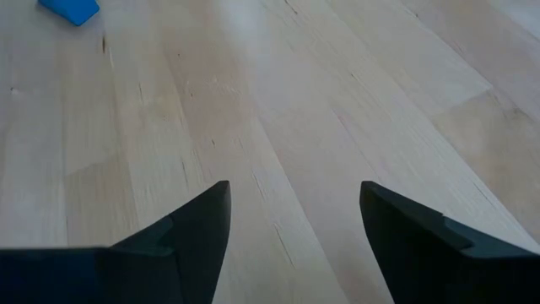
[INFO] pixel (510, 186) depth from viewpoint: 14.2 cm.
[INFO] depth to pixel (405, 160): 15.6 cm.
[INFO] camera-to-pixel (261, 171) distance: 16.8 cm.
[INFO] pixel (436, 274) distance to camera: 6.6 cm.
